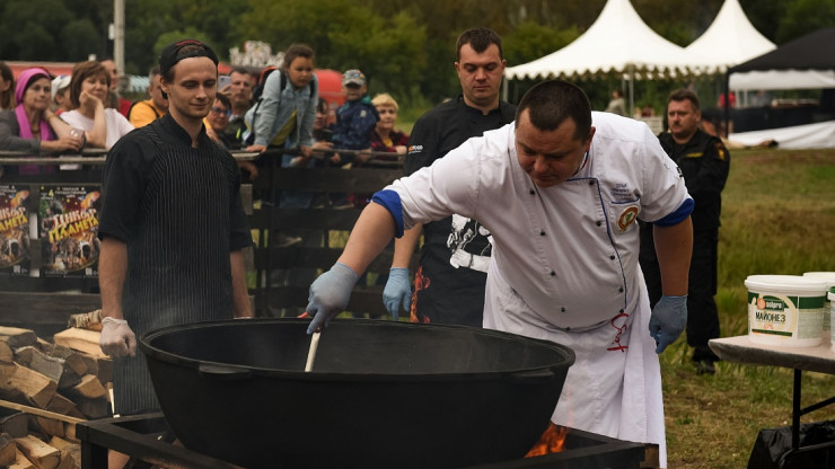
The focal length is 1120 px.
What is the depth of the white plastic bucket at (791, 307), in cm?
422.7
